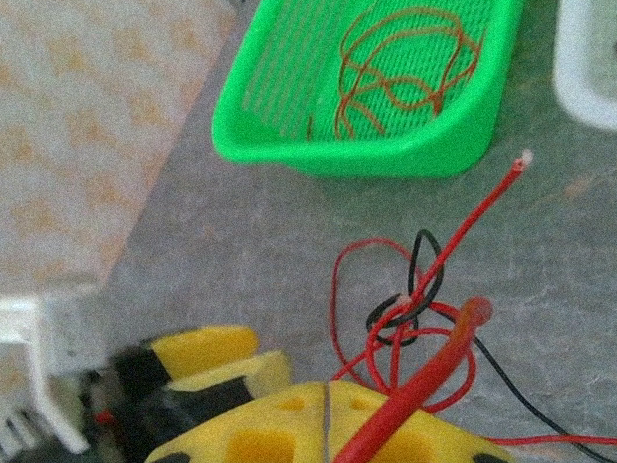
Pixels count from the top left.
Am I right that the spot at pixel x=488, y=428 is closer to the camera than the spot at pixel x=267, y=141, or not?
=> yes
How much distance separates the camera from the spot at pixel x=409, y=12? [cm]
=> approximately 45.7 cm
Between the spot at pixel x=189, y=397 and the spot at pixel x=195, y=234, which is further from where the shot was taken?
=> the spot at pixel x=195, y=234
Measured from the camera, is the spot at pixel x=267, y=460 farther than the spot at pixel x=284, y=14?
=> no
